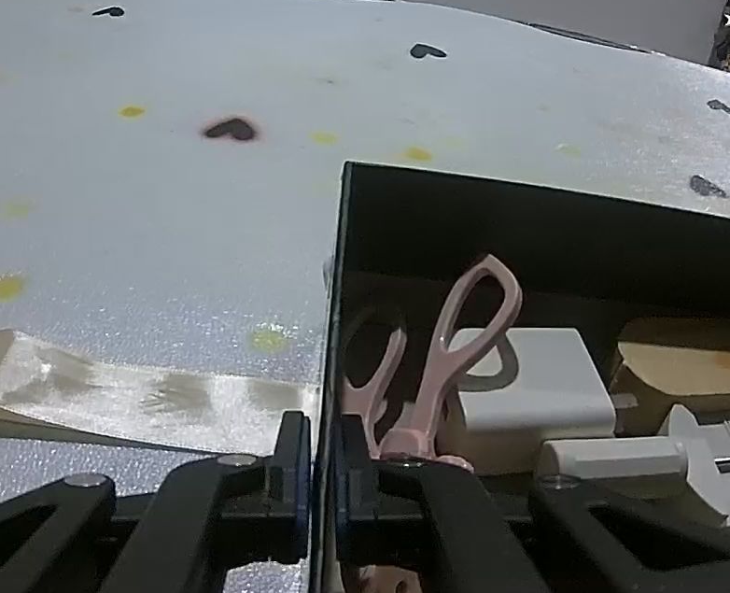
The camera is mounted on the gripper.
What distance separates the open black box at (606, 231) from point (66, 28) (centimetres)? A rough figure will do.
42 centimetres
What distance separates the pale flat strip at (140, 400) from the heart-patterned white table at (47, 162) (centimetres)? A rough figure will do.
17 centimetres
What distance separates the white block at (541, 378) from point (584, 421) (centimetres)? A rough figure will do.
2 centimetres
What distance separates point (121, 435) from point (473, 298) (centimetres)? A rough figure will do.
12 centimetres
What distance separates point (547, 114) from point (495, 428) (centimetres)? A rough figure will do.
30 centimetres
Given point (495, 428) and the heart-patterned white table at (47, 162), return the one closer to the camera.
Point (495, 428)
